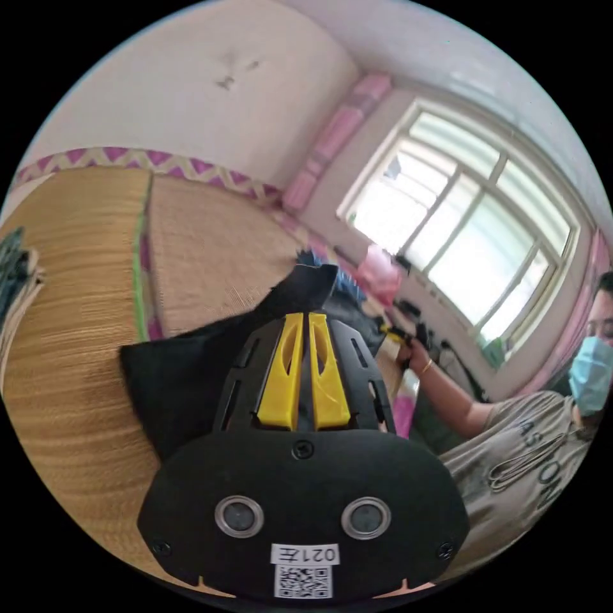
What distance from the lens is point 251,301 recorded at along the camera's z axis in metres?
0.45

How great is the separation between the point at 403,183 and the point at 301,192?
1.10 metres

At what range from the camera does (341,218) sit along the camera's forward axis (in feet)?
5.46

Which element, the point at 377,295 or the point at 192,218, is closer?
the point at 192,218

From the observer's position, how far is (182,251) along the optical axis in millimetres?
430

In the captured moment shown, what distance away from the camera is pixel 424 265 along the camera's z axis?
4.691 ft

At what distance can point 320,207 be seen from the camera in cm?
175.3

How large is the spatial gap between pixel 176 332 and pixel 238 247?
1.562ft

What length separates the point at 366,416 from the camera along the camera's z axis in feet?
0.20

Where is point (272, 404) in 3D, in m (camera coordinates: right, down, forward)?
(-0.014, 0.037, 0.066)

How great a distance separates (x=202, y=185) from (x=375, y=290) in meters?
1.63

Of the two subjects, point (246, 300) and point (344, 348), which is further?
point (246, 300)

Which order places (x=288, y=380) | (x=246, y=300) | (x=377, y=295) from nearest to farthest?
1. (x=288, y=380)
2. (x=246, y=300)
3. (x=377, y=295)

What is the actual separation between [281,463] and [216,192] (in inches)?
65.06

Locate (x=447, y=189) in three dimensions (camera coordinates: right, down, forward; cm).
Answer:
(128.7, -113.2, 112.0)

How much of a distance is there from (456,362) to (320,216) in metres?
1.89

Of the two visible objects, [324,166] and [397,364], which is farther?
[324,166]

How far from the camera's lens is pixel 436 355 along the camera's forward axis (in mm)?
1324

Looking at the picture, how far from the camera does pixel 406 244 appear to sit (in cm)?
147.4

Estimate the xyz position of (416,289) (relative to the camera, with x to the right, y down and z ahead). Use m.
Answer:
(0.948, -0.194, 1.399)

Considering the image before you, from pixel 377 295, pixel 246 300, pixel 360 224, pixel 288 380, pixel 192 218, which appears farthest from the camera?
pixel 360 224

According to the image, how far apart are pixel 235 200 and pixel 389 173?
160.5cm

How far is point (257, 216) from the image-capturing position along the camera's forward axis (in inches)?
44.75
